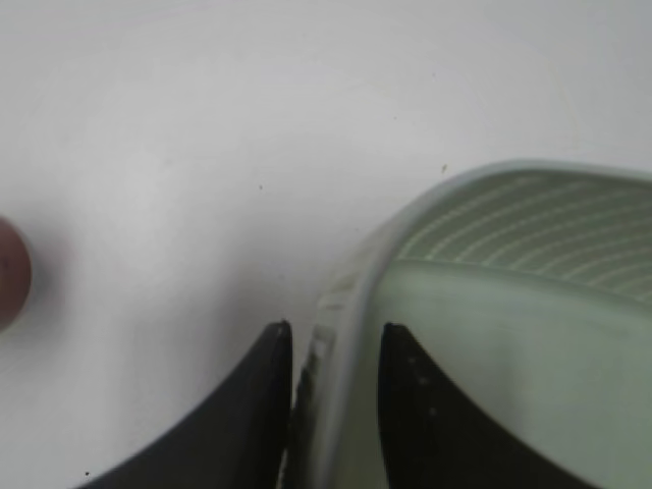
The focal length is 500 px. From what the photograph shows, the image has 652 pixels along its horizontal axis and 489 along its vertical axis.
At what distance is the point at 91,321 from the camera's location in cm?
21.8

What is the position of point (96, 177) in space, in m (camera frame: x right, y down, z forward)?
(-0.102, -0.023, 0.221)

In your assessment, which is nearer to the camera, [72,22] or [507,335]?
[507,335]

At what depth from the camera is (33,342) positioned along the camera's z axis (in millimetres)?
213

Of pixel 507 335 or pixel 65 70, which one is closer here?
pixel 507 335

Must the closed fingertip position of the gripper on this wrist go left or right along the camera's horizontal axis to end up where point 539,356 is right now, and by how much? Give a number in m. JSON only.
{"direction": "right", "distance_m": 0.078}

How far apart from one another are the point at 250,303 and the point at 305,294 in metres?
0.026

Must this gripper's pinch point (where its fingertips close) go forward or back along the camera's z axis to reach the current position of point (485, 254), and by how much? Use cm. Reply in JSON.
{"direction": "forward", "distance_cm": 7.5}

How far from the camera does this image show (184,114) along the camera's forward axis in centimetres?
22.9

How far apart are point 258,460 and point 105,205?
176 mm

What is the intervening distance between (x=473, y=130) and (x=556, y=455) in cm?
14.9

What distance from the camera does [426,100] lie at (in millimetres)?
249

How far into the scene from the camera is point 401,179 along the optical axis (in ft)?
0.802

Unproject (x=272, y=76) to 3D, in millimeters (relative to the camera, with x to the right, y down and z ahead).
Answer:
(-27, -72, 237)

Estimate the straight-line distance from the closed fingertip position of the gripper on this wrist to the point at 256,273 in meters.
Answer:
0.117

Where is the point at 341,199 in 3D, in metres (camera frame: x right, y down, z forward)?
(0.006, -0.015, 0.239)

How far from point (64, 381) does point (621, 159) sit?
28.9cm

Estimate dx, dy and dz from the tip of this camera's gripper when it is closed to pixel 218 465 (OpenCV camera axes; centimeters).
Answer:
(-1.7, -0.2, -5.4)

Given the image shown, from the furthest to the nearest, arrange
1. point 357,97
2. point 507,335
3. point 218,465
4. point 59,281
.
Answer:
point 357,97 → point 59,281 → point 507,335 → point 218,465

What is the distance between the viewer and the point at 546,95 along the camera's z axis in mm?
260

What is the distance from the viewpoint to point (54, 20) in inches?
8.69

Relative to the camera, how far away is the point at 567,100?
262mm

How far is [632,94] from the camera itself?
0.883 feet

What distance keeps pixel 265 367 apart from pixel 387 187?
0.526ft

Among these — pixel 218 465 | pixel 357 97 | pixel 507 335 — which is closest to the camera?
pixel 218 465

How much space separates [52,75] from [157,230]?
80mm

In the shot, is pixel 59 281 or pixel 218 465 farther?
pixel 59 281
